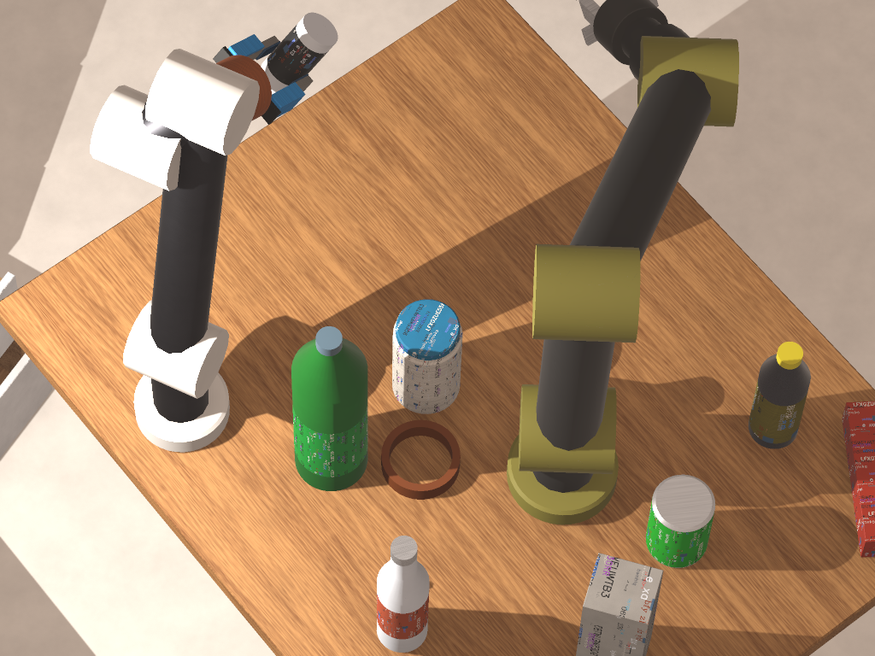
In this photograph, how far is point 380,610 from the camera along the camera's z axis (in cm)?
402.6

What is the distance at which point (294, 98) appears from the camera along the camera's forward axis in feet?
13.125

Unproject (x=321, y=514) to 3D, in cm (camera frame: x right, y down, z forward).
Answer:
(-13.8, 22.3, 418.3)

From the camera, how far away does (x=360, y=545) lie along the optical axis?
4165 mm

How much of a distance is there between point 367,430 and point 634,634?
0.425m

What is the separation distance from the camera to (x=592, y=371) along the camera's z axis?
3841mm

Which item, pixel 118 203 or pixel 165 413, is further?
pixel 118 203

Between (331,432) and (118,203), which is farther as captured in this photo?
(118,203)

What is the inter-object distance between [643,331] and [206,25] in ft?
4.317

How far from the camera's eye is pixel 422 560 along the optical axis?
4157mm

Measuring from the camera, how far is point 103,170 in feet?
17.225

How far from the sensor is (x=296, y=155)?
4416 millimetres

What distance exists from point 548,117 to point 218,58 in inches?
23.69

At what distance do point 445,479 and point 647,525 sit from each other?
247mm

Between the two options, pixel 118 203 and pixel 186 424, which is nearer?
pixel 186 424

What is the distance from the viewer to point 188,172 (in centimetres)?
382.6

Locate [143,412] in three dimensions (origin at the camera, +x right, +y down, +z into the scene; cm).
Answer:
(-35.2, 10.2, 420.3)

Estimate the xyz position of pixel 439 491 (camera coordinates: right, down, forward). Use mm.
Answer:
(3, 196, 4188)

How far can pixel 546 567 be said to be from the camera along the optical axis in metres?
4.156

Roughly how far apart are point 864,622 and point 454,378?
1000mm

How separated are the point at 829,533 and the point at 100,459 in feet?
4.171
